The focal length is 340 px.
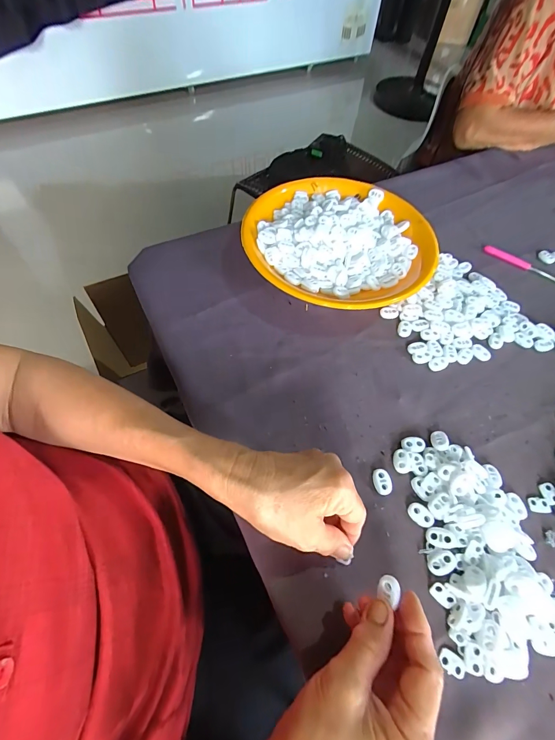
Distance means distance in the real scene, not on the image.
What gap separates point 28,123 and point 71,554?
2.28 metres

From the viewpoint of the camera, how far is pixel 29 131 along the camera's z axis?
5.710ft

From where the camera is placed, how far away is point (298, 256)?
43.2 cm

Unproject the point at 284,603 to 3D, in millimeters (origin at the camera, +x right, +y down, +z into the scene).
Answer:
(6, 179, 263)

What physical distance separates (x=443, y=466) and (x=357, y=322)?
0.19m

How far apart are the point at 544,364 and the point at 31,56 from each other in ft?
7.66

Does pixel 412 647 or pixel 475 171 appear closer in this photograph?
pixel 412 647

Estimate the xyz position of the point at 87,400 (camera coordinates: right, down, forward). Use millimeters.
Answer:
(-144, 23, 262)

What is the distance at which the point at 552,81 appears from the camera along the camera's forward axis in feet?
2.20

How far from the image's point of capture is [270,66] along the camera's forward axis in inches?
82.97

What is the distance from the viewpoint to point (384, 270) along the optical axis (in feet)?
1.43

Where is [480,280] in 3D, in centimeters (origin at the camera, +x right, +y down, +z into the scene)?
(26.5, -11.7, 45.1)

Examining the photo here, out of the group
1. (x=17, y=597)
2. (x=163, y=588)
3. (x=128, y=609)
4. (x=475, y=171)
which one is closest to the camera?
(x=17, y=597)

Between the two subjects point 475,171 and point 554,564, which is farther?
point 475,171

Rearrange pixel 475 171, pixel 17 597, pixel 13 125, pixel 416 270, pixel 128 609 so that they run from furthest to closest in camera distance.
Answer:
pixel 13 125, pixel 475 171, pixel 416 270, pixel 128 609, pixel 17 597

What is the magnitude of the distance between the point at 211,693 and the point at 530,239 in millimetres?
692

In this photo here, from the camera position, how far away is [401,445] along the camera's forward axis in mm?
329

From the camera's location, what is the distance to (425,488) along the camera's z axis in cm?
30.9

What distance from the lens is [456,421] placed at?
0.35 meters

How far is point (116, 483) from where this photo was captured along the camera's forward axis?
302mm

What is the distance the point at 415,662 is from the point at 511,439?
0.23 metres

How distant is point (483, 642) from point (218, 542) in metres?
0.25

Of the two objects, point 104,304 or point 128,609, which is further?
point 104,304
